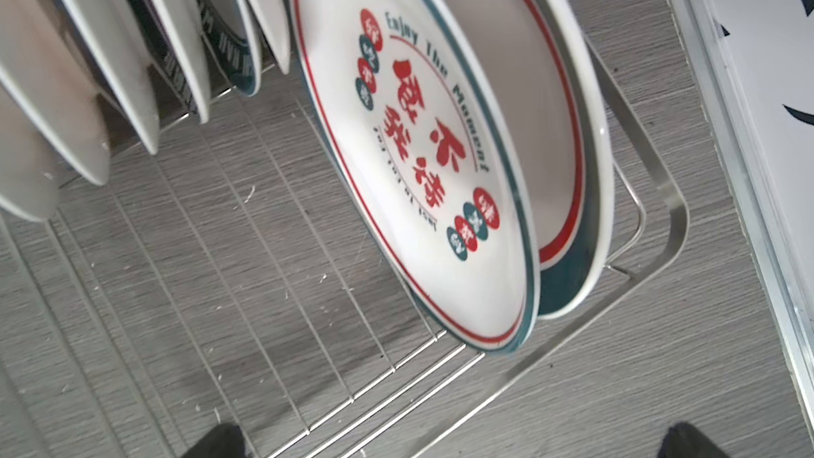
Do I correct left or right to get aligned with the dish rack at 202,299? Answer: Hmm, left.
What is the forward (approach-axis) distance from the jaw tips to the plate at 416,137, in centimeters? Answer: Approximately 12.1 cm.
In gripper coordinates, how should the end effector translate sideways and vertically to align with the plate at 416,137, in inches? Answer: The gripper should go 0.6 in left and 0.8 in up.
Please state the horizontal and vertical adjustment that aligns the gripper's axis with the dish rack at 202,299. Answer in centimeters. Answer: Go 16.3 cm left and 10.0 cm down.
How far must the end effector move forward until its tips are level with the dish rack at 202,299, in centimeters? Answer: The dish rack at 202,299: 16.9 cm.
